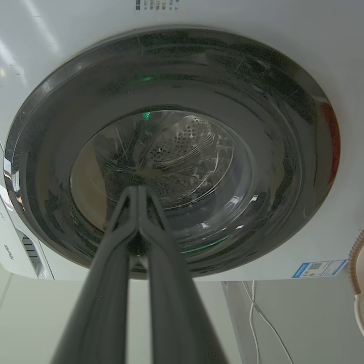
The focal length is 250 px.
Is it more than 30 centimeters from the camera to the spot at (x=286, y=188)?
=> Yes.
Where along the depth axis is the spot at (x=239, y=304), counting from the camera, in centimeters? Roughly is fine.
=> 135 centimeters, roughly.
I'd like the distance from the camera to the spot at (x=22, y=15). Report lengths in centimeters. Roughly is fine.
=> That's 24 centimeters.
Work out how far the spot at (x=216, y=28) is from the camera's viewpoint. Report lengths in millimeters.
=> Maybe 283 millimeters.
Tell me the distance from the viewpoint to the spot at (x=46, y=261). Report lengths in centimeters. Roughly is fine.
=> Approximately 51 centimeters.
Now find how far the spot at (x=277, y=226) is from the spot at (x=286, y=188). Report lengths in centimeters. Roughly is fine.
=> Roughly 9 centimeters.
